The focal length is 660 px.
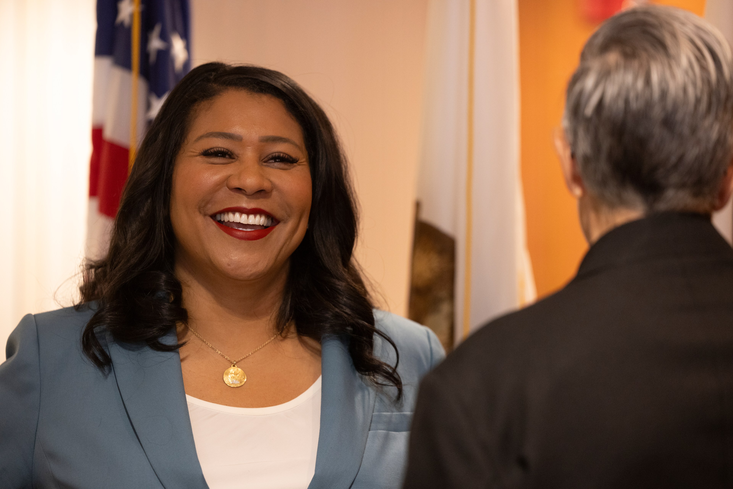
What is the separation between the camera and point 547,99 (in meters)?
2.94

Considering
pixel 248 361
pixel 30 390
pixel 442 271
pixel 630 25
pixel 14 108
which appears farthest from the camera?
pixel 14 108

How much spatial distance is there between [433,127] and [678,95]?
1.95 meters

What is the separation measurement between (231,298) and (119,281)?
0.30 metres

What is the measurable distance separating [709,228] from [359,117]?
3.08m

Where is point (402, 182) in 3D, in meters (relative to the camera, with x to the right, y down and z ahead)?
(0.21, -0.36, 3.83)

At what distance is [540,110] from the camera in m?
2.95

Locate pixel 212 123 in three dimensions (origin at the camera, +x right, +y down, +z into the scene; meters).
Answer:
(-0.43, -0.34, 1.82)

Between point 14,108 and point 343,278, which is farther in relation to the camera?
point 14,108

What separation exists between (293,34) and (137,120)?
114cm

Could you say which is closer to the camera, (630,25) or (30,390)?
(630,25)

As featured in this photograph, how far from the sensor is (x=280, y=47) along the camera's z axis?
12.1ft

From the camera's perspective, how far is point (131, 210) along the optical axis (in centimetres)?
187

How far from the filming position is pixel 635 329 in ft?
2.44

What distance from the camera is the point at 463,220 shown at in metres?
2.61

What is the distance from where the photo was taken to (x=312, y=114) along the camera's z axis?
1.93m

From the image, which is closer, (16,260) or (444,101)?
(444,101)

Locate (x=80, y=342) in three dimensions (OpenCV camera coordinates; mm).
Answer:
(-718, 246, 1651)

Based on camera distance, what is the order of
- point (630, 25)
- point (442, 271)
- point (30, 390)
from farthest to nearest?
1. point (442, 271)
2. point (30, 390)
3. point (630, 25)

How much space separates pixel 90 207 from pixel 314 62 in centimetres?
150

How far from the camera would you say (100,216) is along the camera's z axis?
2938 mm

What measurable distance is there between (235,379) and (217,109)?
0.74 meters

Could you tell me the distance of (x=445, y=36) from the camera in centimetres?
266
